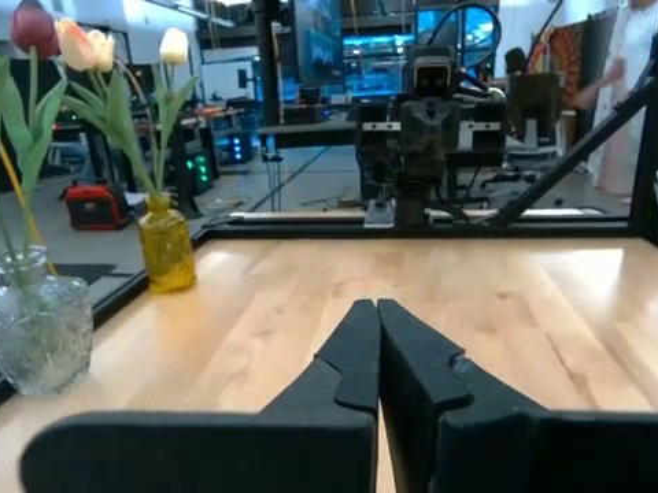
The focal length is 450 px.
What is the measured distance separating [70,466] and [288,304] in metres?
0.514

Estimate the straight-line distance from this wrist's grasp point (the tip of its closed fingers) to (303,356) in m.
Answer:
0.339

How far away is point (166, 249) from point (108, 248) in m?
3.212

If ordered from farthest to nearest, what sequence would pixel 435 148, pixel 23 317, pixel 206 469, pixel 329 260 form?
pixel 329 260
pixel 435 148
pixel 23 317
pixel 206 469

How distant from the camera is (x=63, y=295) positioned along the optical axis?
15.33 inches

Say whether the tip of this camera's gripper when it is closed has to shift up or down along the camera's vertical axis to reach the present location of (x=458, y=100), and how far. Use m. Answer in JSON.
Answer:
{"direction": "up", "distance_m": 0.208}

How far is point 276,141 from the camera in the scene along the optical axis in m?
1.423

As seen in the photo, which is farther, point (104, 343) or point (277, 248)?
point (277, 248)

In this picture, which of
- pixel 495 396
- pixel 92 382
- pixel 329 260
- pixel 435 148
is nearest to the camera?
pixel 495 396

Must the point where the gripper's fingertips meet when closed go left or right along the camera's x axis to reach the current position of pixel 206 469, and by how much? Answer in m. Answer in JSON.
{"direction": "left", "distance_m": 0.021}

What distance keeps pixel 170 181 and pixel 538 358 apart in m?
4.215

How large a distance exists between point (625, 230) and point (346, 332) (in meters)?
0.781

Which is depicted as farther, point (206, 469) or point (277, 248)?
point (277, 248)

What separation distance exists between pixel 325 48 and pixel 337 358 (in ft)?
4.861

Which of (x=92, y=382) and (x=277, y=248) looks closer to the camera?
(x=92, y=382)

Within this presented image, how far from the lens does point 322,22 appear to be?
1.404 metres

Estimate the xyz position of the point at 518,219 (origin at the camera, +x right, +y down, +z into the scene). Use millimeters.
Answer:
(326, -46, 758)

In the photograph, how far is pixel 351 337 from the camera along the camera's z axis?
0.082 metres

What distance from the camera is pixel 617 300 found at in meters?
0.504

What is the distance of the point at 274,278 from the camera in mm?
622

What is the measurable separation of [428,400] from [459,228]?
70.7 cm

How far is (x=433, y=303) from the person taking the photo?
52.7cm

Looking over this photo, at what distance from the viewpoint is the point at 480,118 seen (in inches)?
21.96

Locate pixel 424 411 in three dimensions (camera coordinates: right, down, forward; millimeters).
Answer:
(14, 25, 67)

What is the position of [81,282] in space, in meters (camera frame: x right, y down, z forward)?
(-0.227, 0.033, 0.408)

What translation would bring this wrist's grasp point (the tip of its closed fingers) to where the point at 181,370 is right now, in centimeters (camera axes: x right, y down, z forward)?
(-15.2, 9.8, 31.4)

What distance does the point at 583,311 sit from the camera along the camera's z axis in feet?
1.589
